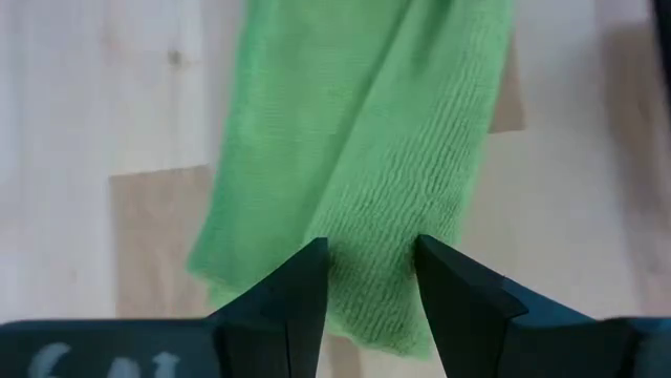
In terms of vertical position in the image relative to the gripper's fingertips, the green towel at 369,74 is further up.
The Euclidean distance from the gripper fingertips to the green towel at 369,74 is 0.069 metres.
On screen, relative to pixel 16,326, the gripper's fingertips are higher.
